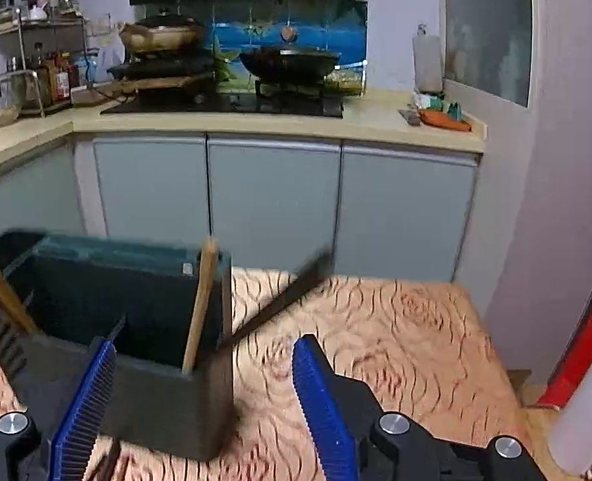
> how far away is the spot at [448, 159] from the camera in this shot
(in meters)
1.018 m
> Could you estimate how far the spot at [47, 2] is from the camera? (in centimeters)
112.4 cm
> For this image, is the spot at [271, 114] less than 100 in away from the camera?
Yes
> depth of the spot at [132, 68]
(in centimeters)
112.9 cm
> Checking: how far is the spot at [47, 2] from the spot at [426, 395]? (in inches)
65.3 in
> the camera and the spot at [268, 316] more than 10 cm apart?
Yes
